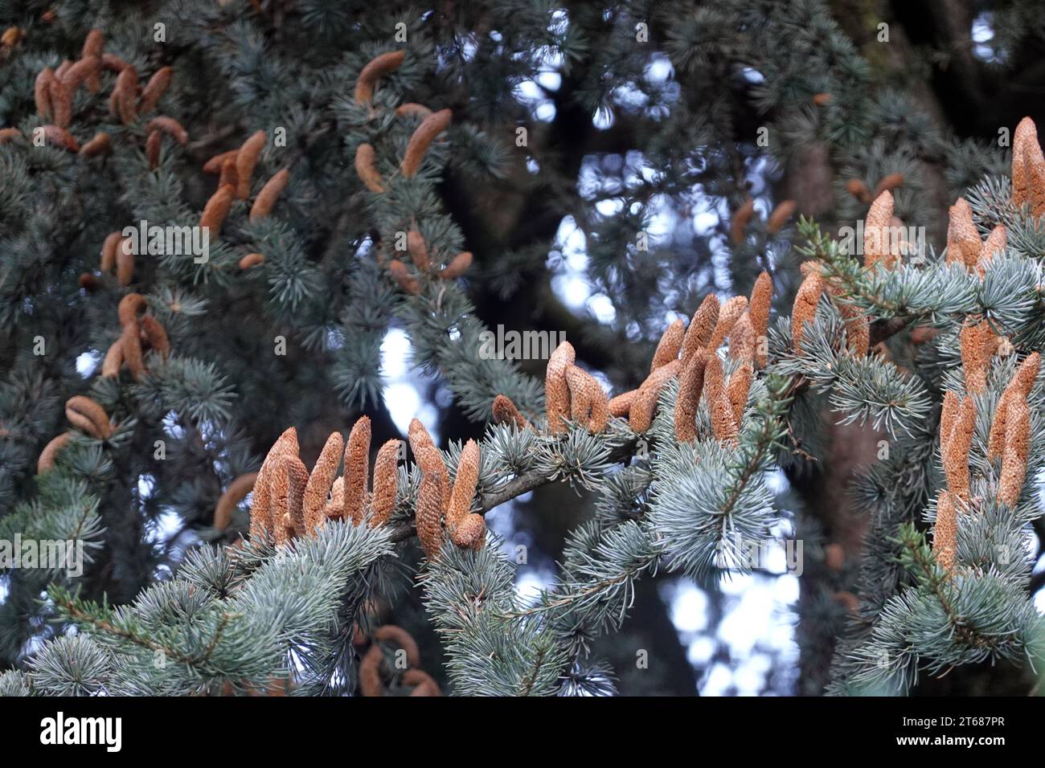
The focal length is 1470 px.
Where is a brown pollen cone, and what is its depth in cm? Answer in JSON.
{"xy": [265, 482], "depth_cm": 61.5}
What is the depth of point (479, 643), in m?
0.574
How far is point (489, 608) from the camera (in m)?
0.578
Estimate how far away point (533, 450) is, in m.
0.629
